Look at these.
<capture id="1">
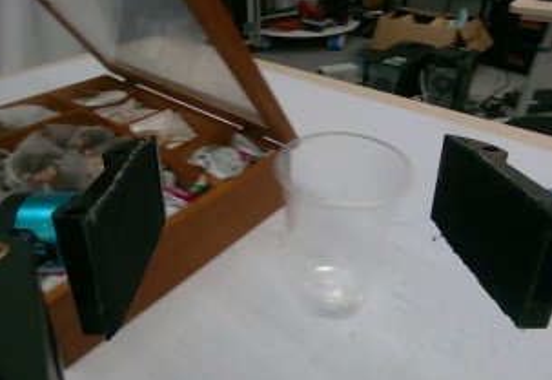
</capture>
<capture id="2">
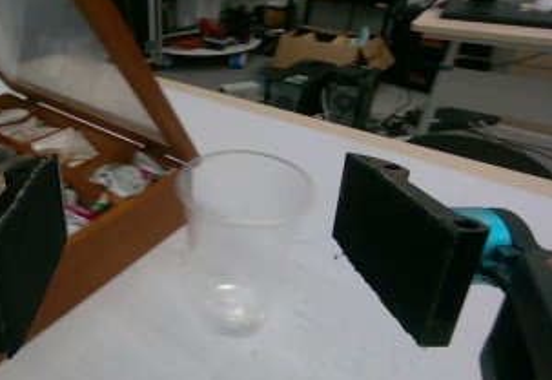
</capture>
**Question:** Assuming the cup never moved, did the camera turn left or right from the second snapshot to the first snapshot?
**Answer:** left

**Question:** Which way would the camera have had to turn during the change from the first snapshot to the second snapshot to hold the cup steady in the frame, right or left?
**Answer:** left

